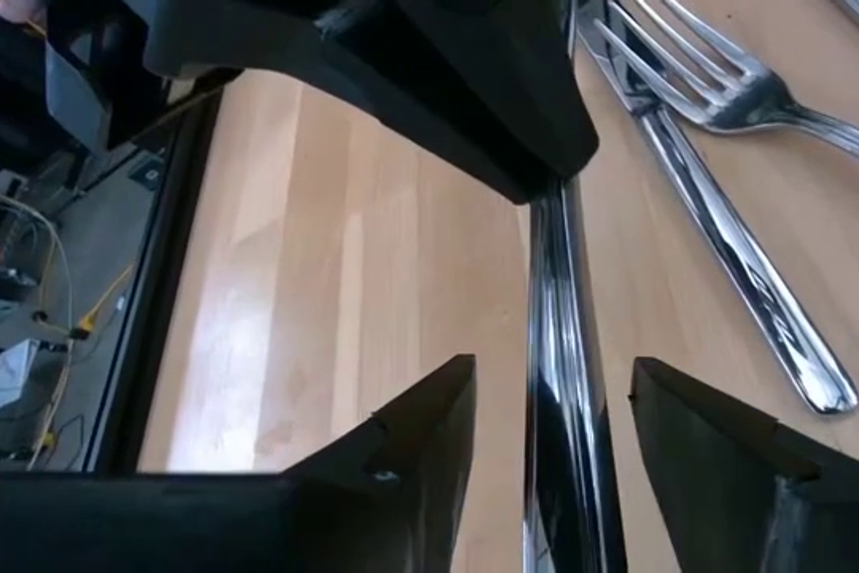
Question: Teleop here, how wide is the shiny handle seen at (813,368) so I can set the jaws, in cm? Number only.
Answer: 1.1

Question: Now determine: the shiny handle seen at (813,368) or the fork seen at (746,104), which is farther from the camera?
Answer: fork

